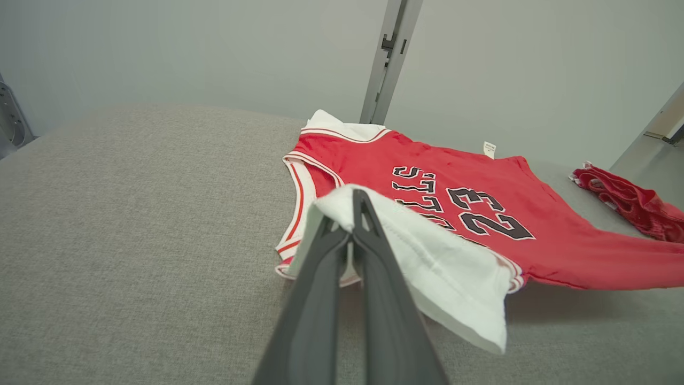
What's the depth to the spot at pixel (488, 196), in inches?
14.0 in
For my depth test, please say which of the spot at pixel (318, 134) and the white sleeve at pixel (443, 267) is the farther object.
the spot at pixel (318, 134)
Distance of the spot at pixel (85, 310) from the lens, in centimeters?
17.3 cm
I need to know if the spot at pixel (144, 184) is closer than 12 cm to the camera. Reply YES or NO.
NO
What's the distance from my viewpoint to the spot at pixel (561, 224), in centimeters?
32.9 cm
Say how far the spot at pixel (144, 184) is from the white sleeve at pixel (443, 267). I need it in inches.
11.7 in
